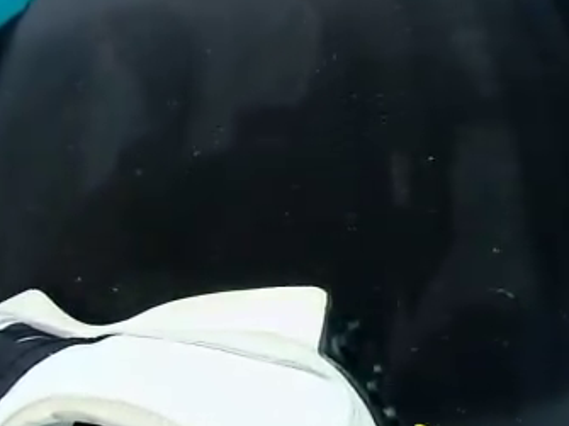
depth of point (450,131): 16.0 centimeters.
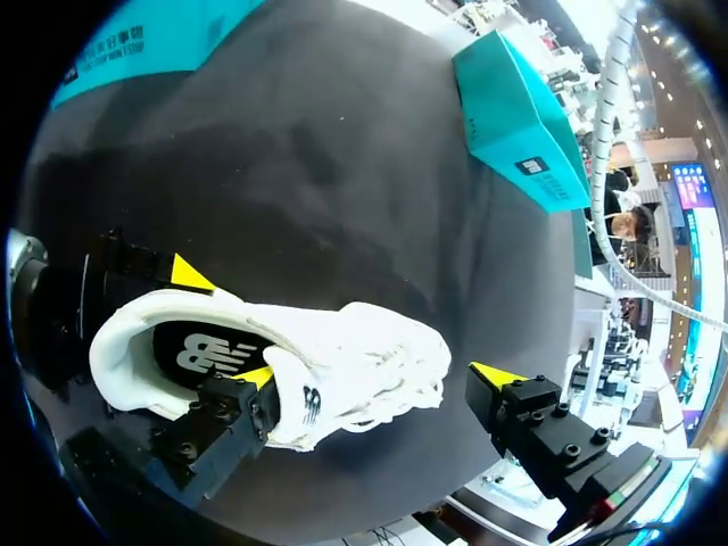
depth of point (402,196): 26.6 centimeters.
